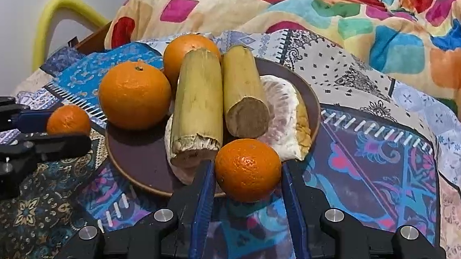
<question>With an aperture of 70mm, is the gripper wide enough for the small orange at column 247, row 167?</question>
<answer>yes</answer>
<question>Given that the small orange at column 247, row 167 won't move, must the plate at column 138, row 154 go left or right to reach it?</question>
<answer>right</answer>
<question>Look at the small orange at column 247, row 167. Is the plate at column 138, row 154 farther from the camera than that, or closer?</question>
<answer>farther</answer>
